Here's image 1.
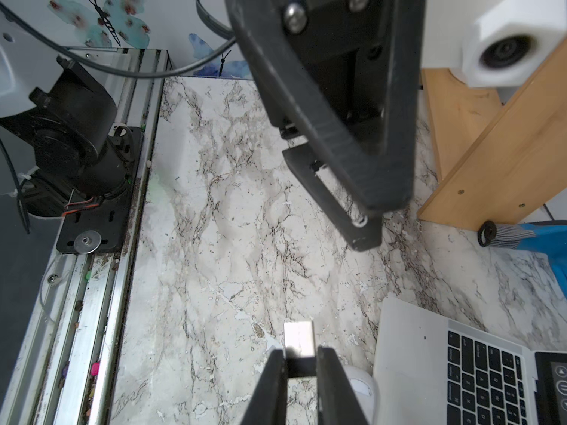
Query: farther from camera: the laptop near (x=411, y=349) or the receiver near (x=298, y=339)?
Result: It's the laptop.
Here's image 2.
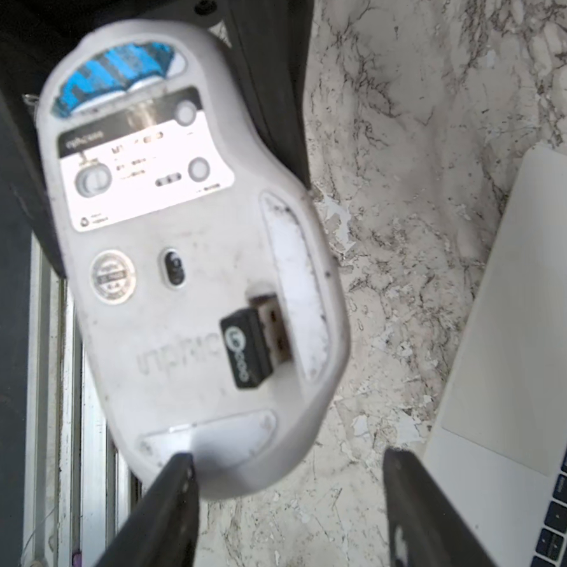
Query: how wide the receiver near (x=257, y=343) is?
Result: roughly 14 mm
